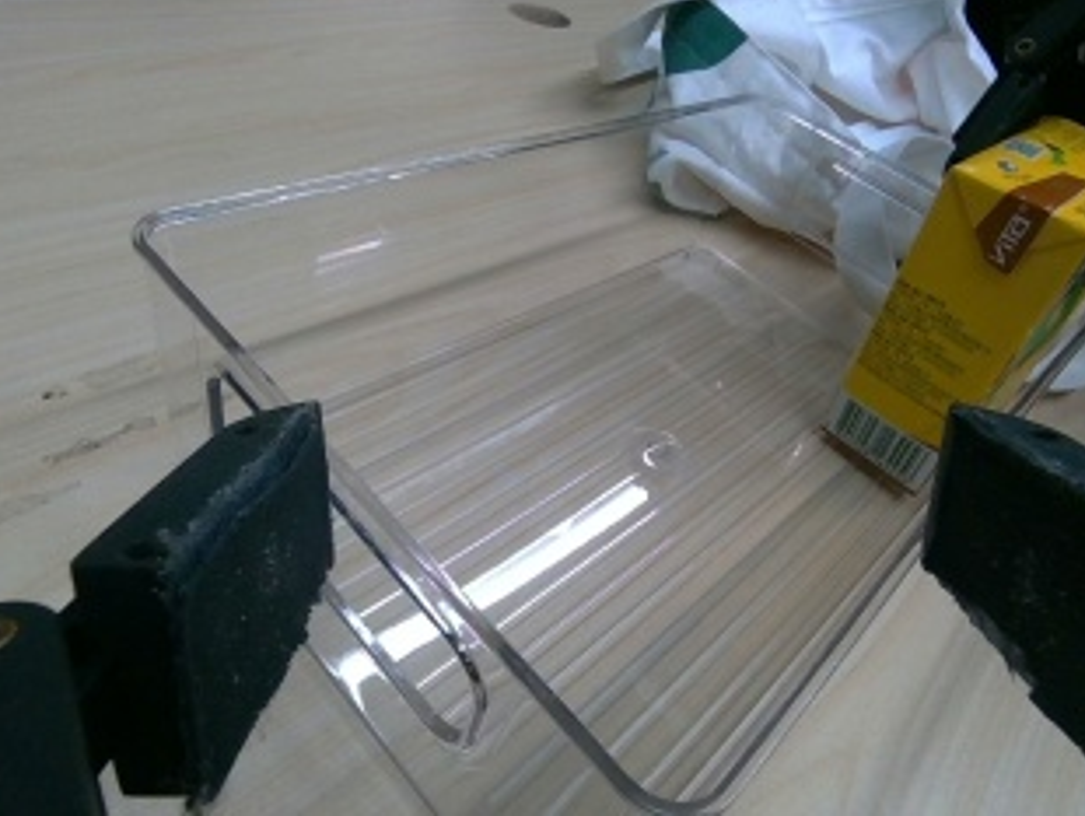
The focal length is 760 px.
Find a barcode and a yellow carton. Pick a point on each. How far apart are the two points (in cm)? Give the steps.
Barcode: at (894, 453), depth ≈ 26.2 cm
Yellow carton: at (1034, 197), depth ≈ 19.5 cm
Offset across the image ≈ 7.2 cm
Depth offset = 26.2 - 19.5 = 6.7 cm
Distance = sqrt(offset across the image^2 + depth offset^2) = sqrt(7.2^2 + 6.7^2) = 9.8 cm
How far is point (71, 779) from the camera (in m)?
0.047
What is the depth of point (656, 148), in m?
0.394
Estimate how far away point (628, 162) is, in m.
0.418
